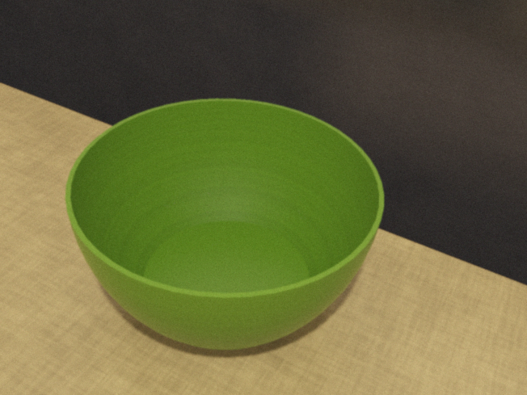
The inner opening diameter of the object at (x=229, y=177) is 5.5 in.
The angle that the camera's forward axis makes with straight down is 50 deg.
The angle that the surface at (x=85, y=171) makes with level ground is 86 deg.
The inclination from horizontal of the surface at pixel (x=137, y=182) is 70 deg.
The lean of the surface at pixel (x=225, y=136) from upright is 14 deg.
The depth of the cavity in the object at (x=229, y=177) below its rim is 2.7 in.
